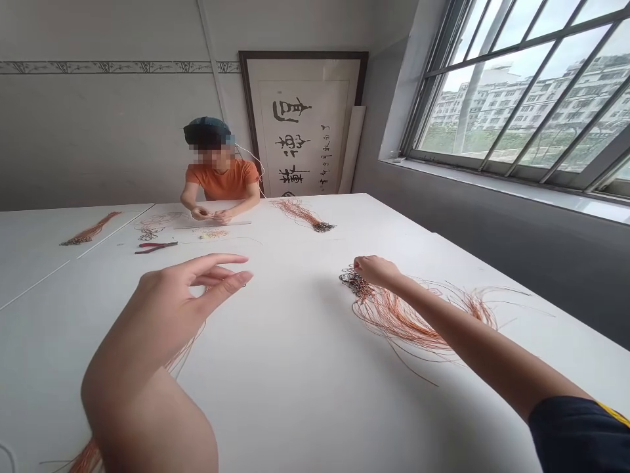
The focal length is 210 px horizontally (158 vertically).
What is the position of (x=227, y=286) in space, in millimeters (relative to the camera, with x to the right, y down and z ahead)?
(-77, 58, 175)

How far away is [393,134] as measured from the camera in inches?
56.73

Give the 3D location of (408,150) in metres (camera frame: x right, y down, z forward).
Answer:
(0.635, -0.787, 1.499)

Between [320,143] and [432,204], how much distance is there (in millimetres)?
1108

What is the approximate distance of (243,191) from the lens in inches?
41.99

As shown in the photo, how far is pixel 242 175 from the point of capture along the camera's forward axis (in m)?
1.039

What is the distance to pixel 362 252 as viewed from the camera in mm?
677

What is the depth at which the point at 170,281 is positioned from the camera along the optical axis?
148mm

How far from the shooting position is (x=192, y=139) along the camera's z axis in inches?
32.25

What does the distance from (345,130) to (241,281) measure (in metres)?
1.955

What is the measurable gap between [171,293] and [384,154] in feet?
5.574

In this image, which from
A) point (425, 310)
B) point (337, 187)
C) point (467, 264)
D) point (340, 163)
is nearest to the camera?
point (425, 310)

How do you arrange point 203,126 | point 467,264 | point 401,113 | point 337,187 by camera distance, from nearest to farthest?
point 467,264
point 203,126
point 401,113
point 337,187

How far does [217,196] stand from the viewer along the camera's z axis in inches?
42.54

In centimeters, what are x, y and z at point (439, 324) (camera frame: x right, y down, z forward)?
(18.7, 17.8, 33.9)

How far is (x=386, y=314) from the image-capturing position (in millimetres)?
457

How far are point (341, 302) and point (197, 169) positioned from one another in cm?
106.3

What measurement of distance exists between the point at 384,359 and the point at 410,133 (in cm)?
166.6

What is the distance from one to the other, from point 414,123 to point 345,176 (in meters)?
0.768

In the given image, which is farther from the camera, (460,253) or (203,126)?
(203,126)

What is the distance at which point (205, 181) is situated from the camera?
104.5 cm

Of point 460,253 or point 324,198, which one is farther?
point 324,198
